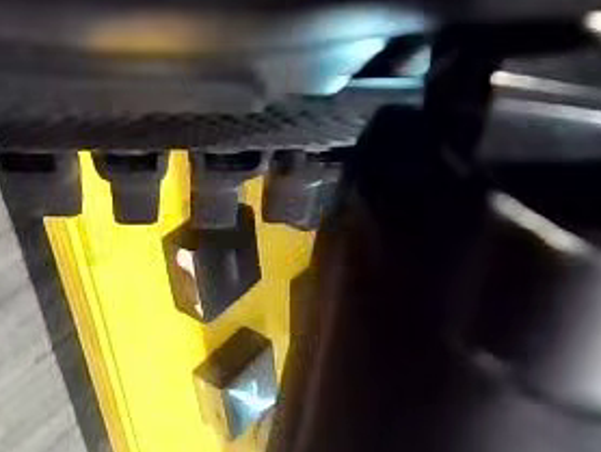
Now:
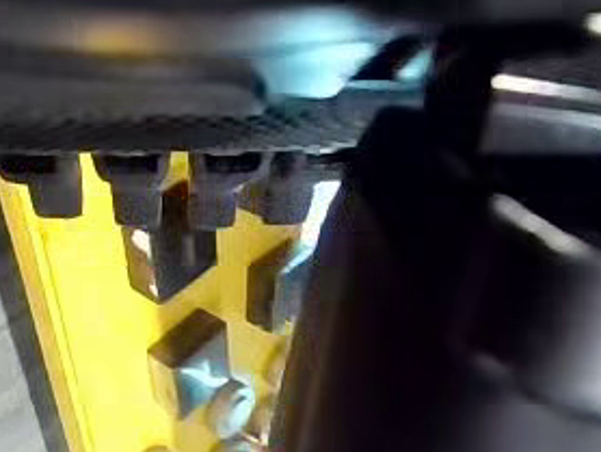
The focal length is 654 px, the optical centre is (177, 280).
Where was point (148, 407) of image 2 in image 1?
[197, 429]
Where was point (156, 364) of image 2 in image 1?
[203, 384]
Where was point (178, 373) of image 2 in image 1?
[226, 393]
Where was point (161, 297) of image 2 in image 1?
[206, 317]
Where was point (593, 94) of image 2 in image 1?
moved
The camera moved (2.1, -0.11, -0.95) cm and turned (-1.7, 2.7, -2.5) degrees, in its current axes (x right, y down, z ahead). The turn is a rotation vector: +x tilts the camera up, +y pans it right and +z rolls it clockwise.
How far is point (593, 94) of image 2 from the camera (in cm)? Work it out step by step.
Same point in image 1: it moved, so can't triangulate
Depth by eye ~ 4.8 cm
